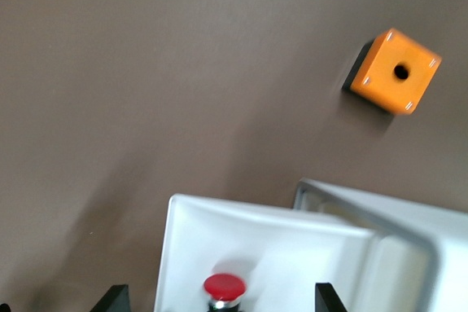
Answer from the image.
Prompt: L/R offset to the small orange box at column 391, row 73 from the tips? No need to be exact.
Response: right 19 centimetres

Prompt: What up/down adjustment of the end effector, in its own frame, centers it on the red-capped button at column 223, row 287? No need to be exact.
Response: down 5 centimetres

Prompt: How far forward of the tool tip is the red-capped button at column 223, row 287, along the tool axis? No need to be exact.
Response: around 10 centimetres

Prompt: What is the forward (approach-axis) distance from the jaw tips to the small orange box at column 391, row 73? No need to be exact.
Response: around 23 centimetres

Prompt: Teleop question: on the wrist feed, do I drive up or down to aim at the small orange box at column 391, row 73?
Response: up

